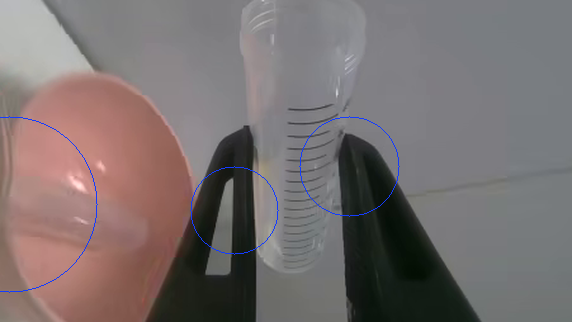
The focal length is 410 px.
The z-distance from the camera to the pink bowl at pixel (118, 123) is 0.258 metres.
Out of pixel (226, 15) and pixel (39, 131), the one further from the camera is pixel (226, 15).
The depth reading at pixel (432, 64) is 0.304 metres.
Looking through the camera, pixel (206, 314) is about 0.072 metres away.
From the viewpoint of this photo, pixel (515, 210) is 0.406 metres away.
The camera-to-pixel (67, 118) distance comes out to 0.231 metres.
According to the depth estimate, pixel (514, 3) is 0.270 metres from the camera.
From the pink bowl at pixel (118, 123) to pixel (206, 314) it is 0.214 metres.
